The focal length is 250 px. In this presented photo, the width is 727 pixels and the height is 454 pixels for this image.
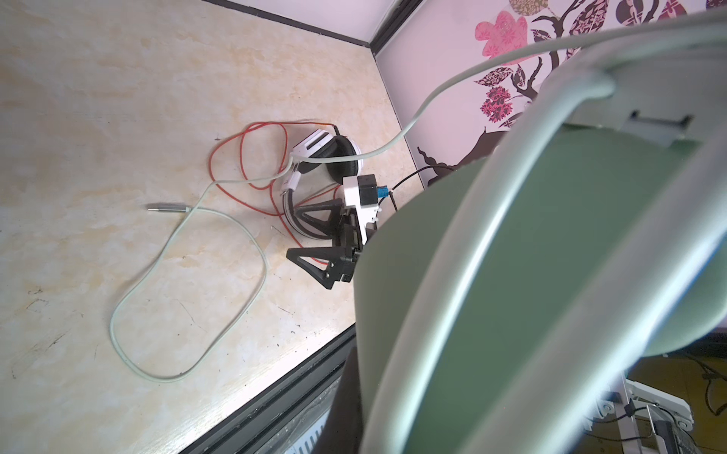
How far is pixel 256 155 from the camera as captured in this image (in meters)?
0.507

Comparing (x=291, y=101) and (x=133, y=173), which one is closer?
(x=133, y=173)

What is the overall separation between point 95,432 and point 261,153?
0.429m

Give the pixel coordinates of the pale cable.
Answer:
(264, 271)

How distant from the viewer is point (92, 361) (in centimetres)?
30.6

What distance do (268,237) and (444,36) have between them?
73.3cm

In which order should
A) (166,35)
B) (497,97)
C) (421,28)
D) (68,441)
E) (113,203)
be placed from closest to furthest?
(68,441), (113,203), (166,35), (497,97), (421,28)

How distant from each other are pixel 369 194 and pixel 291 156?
0.237 m

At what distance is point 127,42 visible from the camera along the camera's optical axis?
1.367 ft

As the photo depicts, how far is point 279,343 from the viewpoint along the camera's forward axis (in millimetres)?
442

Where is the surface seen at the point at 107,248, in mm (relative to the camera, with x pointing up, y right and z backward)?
(-41, -347, -340)

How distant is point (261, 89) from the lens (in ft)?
1.823

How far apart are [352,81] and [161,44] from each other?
45.5cm

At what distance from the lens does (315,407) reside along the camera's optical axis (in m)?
0.449

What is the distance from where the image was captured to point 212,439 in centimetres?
35.5

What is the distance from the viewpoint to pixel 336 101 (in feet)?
2.272

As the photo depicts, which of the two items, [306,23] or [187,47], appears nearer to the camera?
[187,47]

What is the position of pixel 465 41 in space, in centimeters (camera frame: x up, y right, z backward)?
(46.3, 27.7, -72.0)
